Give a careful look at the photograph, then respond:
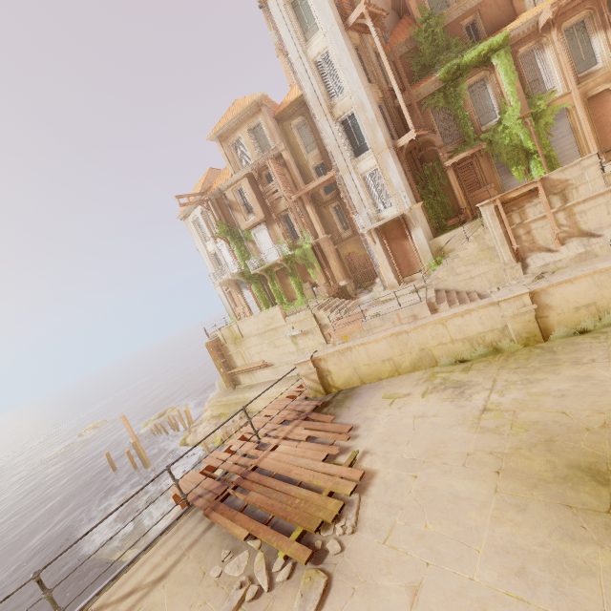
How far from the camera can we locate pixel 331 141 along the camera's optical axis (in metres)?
20.1

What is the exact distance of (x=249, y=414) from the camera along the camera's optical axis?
82.8 ft

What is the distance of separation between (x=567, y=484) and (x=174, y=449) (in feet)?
116

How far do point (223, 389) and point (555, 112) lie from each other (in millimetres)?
32357

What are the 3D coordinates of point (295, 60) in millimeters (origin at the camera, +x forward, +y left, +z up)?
(19578, 642, 15693)

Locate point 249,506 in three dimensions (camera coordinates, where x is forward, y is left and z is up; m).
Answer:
(5.53, 1.01, -3.64)

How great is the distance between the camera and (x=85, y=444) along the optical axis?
5028 cm

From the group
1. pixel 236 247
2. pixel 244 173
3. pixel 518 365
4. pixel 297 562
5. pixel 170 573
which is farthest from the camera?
pixel 236 247

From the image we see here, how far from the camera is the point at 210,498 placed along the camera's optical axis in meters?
6.09

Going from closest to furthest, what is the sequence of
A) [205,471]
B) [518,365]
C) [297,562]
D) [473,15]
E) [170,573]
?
1. [297,562]
2. [170,573]
3. [518,365]
4. [205,471]
5. [473,15]

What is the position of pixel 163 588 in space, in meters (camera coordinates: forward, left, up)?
(4.62, 2.14, -4.28)

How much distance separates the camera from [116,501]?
25.5 meters

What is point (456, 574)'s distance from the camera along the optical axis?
311 centimetres

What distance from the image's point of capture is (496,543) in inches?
126

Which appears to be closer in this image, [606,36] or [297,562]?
[297,562]

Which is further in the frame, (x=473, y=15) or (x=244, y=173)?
(x=244, y=173)

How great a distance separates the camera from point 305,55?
19.4 meters

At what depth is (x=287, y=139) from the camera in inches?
1046

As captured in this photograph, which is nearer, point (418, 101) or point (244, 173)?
point (418, 101)

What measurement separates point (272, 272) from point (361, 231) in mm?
11243

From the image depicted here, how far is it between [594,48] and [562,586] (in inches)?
1034

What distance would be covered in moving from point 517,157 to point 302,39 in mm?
15325

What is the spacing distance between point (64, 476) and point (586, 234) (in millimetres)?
57650
